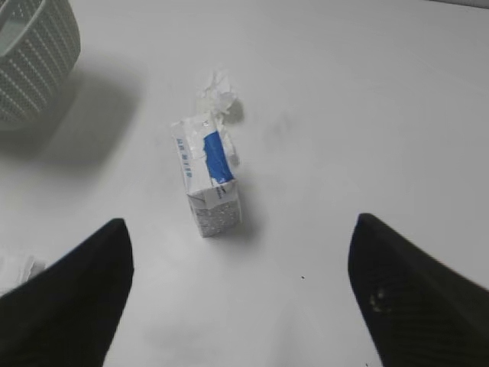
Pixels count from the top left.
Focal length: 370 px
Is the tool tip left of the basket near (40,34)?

no

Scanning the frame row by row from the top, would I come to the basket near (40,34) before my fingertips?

yes

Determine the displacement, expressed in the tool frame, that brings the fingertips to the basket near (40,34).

0.153 m to the left / 0.048 m up / 0.215 m forward

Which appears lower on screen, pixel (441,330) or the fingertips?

pixel (441,330)

